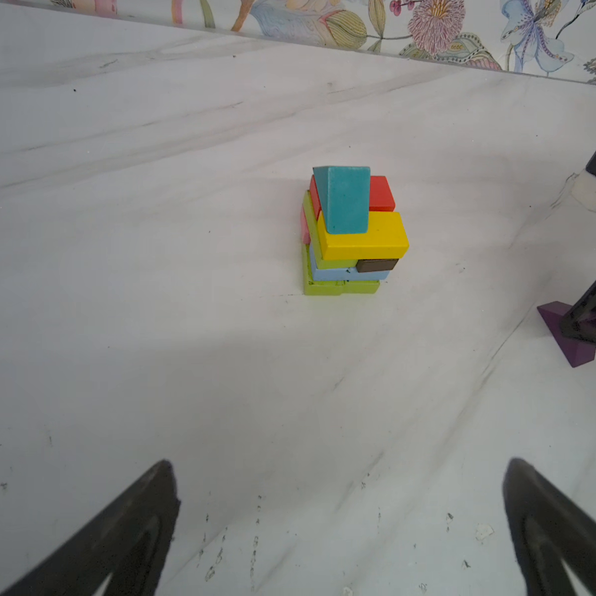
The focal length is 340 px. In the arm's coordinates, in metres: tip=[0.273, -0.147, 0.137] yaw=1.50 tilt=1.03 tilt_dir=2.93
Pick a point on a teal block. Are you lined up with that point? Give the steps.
Teal block: at (342, 199)
Going straight down, the gripper lands at: (290, 498)
Gap right in the picture ≈ 0.016 m
Gap up in the picture ≈ 0.157 m
Picture right, in the arm's axes = (cos(yaw), sin(yaw)) = (cos(1.50), sin(1.50)) = (0.071, 0.997)
Picture up, in the arm's axes = (-sin(yaw), cos(yaw)) = (-0.997, 0.071)
Move = gap right × picture right + gap up × picture up = 0.016 × (0.071, 0.997) + 0.157 × (-0.997, 0.071) = (-0.155, 0.027) m
Goal = tip + move = (0.273, -0.147) + (-0.155, 0.027) = (0.118, -0.120) m
Distance to move = √((-0.155)² + 0.027²) = 0.157 m
Lined up (within 0.02 m)? 0.157 ≥ 0.02, so no
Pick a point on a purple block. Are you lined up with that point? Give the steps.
Purple block: at (578, 353)
Going straight down, the gripper lands at: (290, 498)
Gap right in the picture ≈ 0.243 m
Gap up in the picture ≈ 0.100 m
Picture right, in the arm's axes = (cos(yaw), sin(yaw)) = (cos(1.50), sin(1.50)) = (0.071, 0.997)
Picture up, in the arm's axes = (-sin(yaw), cos(yaw)) = (-0.997, 0.071)
Move = gap right × picture right + gap up × picture up = 0.243 × (0.071, 0.997) + 0.100 × (-0.997, 0.071) = (-0.082, 0.249) m
Goal = tip + move = (0.273, -0.147) + (-0.082, 0.249) = (0.191, 0.102) m
Distance to move = √((-0.082)² + 0.249²) = 0.262 m
Lined up (within 0.02 m)? 0.262 ≥ 0.02, so no
